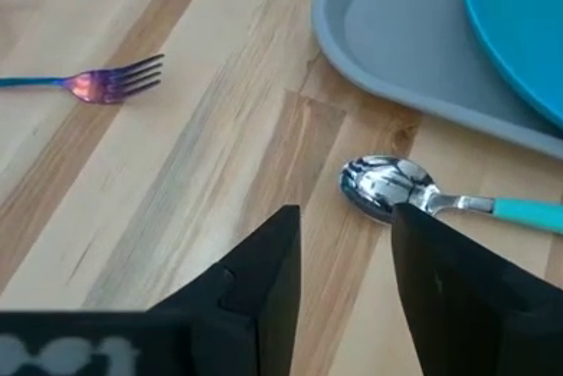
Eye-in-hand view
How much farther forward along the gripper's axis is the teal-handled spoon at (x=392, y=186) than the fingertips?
13.5 cm
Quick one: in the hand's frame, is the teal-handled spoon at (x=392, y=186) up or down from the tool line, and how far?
down by 5.3 cm
